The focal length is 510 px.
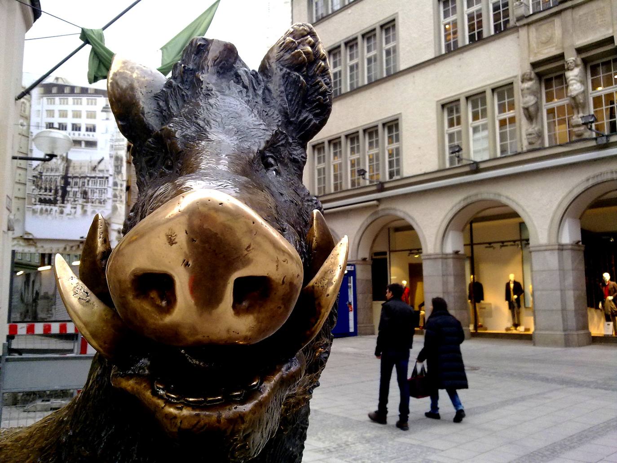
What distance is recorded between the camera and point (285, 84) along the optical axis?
4.62ft

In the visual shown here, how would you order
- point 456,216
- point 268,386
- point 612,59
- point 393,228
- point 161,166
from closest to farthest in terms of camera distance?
point 268,386 < point 161,166 < point 612,59 < point 456,216 < point 393,228

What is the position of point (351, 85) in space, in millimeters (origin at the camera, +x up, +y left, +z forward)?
(5710, -1701, 19953)

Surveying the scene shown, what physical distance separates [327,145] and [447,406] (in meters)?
14.5

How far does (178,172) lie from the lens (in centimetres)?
107

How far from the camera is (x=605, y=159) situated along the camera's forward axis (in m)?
12.5

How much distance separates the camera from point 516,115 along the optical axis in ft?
47.9

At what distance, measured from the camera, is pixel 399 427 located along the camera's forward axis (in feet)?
19.3

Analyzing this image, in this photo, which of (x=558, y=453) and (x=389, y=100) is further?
(x=389, y=100)

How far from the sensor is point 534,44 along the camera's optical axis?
1409 cm

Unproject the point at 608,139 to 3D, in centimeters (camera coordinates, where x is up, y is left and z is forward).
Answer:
(223, -726, 1230)

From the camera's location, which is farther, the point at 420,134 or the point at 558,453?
the point at 420,134

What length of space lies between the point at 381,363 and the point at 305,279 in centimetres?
562

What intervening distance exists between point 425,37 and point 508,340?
10212 millimetres

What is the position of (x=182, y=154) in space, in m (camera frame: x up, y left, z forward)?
(0.16, 0.27, 1.08)

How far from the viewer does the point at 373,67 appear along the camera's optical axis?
62.8 feet

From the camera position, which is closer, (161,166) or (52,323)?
(161,166)

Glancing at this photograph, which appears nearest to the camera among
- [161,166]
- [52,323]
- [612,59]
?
[161,166]

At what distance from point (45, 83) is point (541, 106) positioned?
1485cm

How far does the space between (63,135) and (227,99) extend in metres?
7.92

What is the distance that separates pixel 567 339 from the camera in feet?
41.8

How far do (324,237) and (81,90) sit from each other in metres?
17.6

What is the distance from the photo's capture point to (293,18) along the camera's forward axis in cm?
2197
